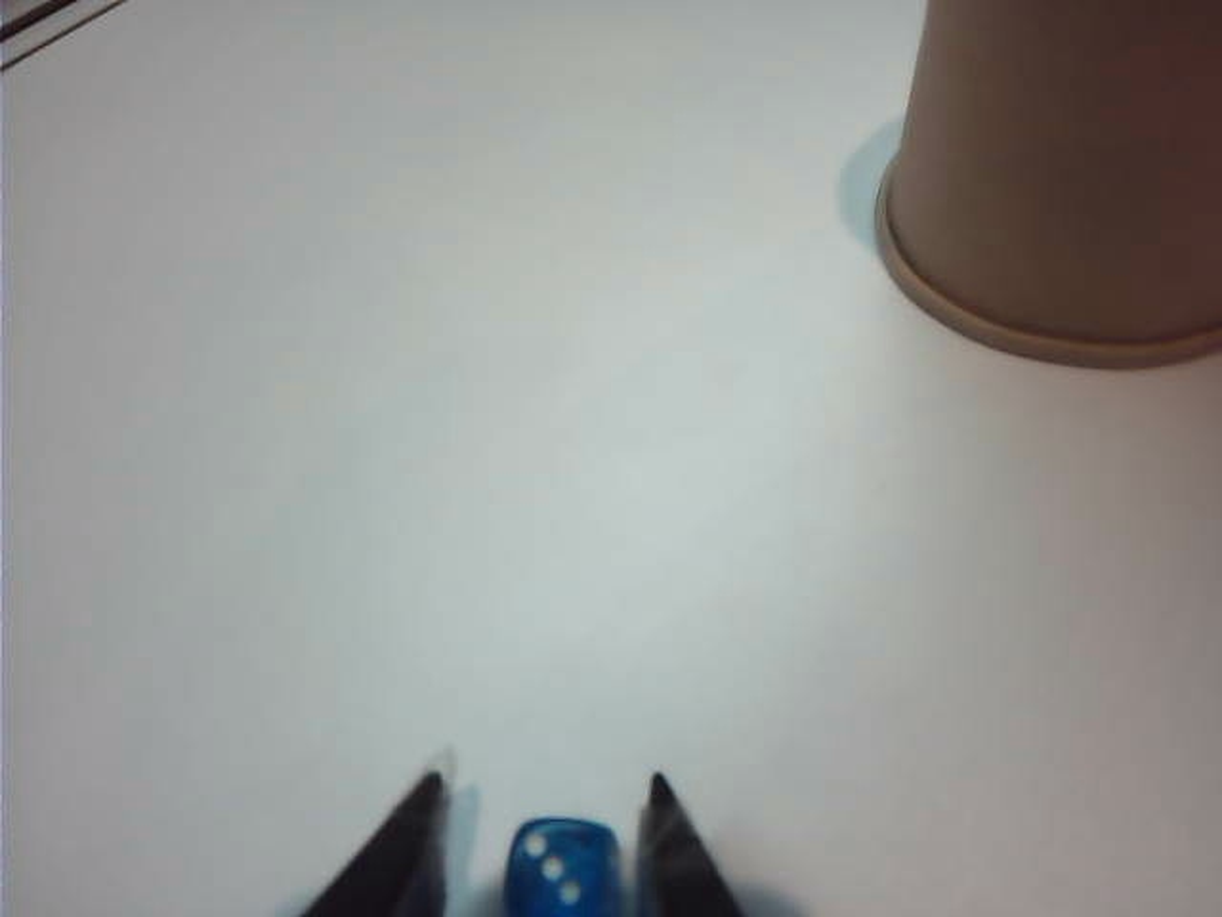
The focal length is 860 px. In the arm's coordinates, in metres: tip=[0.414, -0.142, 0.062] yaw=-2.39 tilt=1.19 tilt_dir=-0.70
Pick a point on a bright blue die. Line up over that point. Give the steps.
Bright blue die: pixel (562, 874)
Spot straight below the gripper: (577, 840)
Gap right in the image ≈ -0.001 m
Gap up in the image ≈ -0.004 m
Image right, in the arm's axes = (cos(yaw), sin(yaw)) = (cos(-2.39), sin(-2.39)) = (-0.731, -0.683)
Image up, in the arm's axes = (-sin(yaw), cos(yaw)) = (0.683, -0.731)
Move = gap right × image right + gap up × image up = -0.001 × (-0.731, -0.683) + (-0.004) × (0.683, -0.731) = (-0.002, 0.004) m
New position = tip + move = (0.414, -0.142) + (-0.002, 0.004) = (0.412, -0.138) m
Length of the move = √((-0.002)² + 0.004²) = 0.004 m
Already lined up (within 0.02 m)? 0.004 < 0.02, so yes
